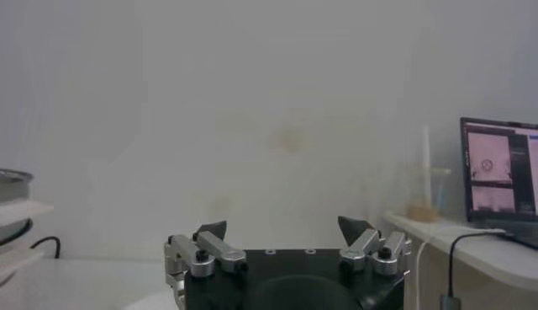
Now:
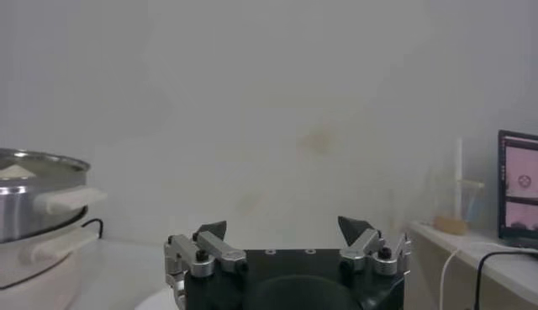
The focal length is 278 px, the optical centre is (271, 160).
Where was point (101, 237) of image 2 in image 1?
[58, 257]
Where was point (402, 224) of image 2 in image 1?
[376, 216]
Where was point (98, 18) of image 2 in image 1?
[42, 16]
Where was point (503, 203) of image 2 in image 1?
[469, 188]
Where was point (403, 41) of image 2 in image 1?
[365, 34]
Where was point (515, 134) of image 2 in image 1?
[475, 120]
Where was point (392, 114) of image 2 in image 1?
[360, 107]
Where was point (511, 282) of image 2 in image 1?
[481, 263]
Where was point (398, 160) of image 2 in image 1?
[368, 152]
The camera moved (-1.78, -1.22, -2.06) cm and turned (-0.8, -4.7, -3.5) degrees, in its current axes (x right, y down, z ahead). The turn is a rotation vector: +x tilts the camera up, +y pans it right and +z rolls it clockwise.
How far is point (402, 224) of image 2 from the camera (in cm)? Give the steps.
Same point in image 1: (376, 216)
Lens distortion: small
With the camera's turn undone = (376, 216) rotated by (0.8, 4.7, 3.5) degrees = (399, 221)
Shift in x = 399 - 402 = -3 px, too small to triangulate
Depth ≈ 72.8 cm
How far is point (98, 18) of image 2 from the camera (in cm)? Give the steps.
Same point in image 1: (42, 16)
Lens distortion: small
With the camera's turn undone = (42, 16) rotated by (0.8, 4.7, 3.5) degrees = (85, 7)
Shift in x = 85 - 98 = -13 px
Pixels from centre = 85 - 271 = -186 px
Depth = (focal length · move right - pixels from centre · move ahead) / shift = (278 · (-1.78) - (-186) · (-2.06)) / (-13) = (-494.84 - 383.16) / (-13) = -878 / (-13) = 67.5 cm
